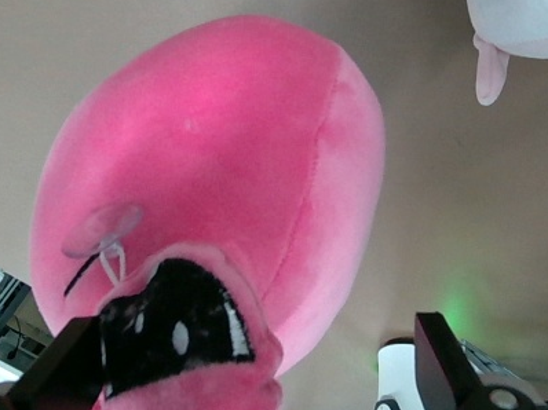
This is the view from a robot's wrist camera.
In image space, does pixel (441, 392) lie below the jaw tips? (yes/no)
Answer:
Yes.
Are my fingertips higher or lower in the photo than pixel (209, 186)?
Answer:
In the photo, the fingertips appear lower than pixel (209, 186).
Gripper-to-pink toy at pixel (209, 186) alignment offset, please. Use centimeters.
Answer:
For the TCP to aim directly at the pink toy at pixel (209, 186), the required in-plane correction is 1.7 cm left and 3.9 cm up.
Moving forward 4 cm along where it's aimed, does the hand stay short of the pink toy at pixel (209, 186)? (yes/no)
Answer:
no
